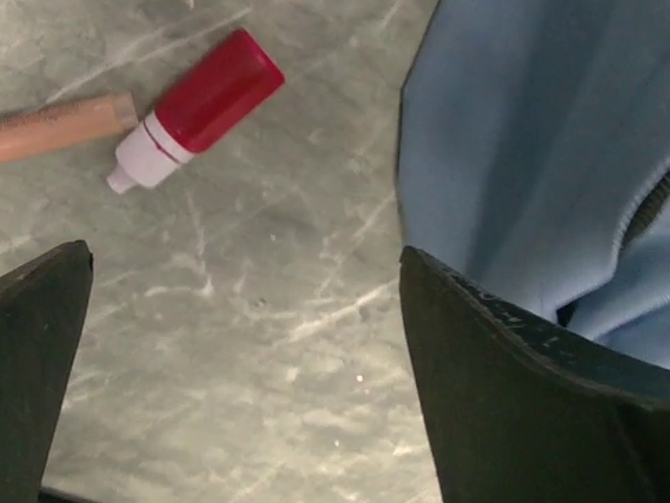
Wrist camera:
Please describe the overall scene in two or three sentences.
The photo looks onto a grey-green mottled surface with pale streaks, with two dark gripper fingers entering from the lower left and lower right. A small red and white bottle-like object and part of a tan cylindrical object lie toward the upper left. Blue fabric covers much of the right side.
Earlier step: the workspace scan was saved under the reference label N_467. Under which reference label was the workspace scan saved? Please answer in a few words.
Reference label N_467
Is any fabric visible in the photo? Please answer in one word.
Yes
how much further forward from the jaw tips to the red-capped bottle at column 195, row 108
3.9 cm
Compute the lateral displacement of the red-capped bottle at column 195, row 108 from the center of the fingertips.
left 1.4 cm
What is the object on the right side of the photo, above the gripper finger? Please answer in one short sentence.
It is a piece of blue fabric.
